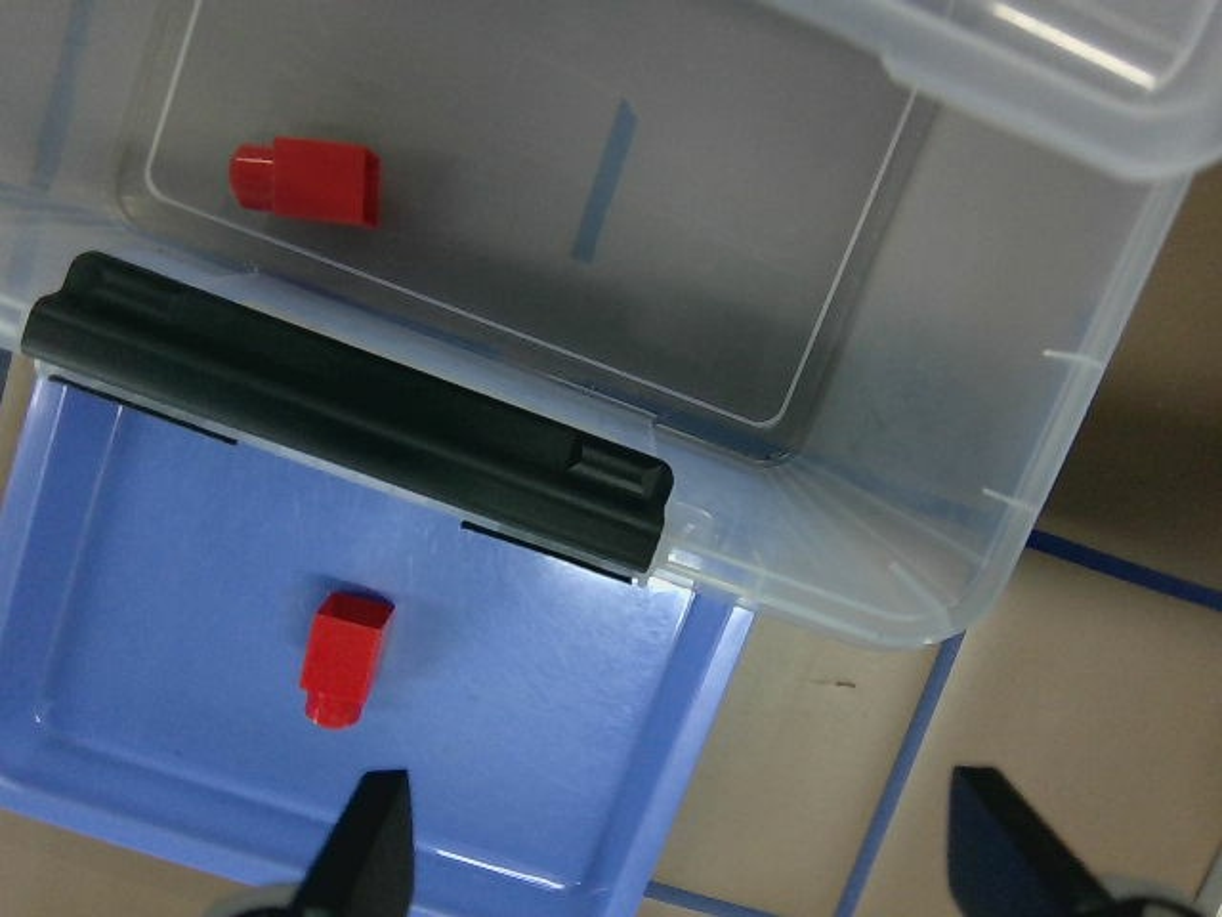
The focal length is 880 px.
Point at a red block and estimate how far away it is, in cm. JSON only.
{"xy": [302, 180], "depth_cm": 36.1}
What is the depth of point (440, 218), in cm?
40.0
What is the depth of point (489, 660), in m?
0.439
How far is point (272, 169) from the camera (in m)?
0.362
